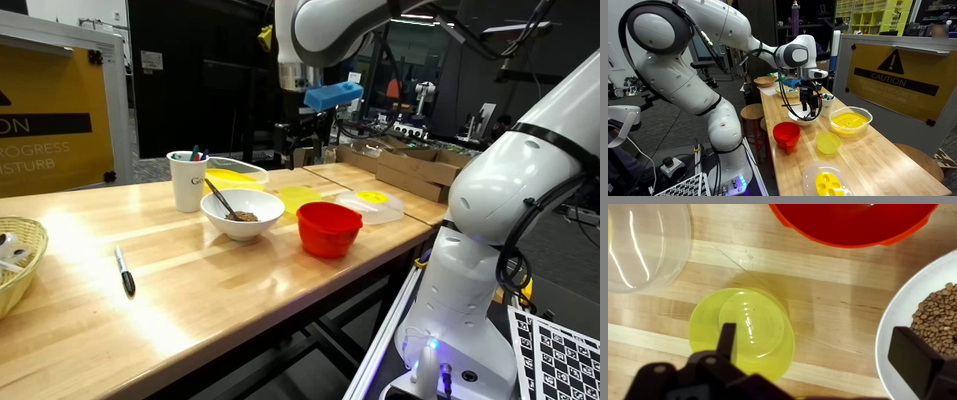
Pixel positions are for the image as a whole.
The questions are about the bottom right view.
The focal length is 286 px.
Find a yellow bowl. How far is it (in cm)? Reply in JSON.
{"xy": [755, 318], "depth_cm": 34.5}
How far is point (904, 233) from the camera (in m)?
0.206
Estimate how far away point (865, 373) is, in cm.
33.3
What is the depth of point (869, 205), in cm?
27.4
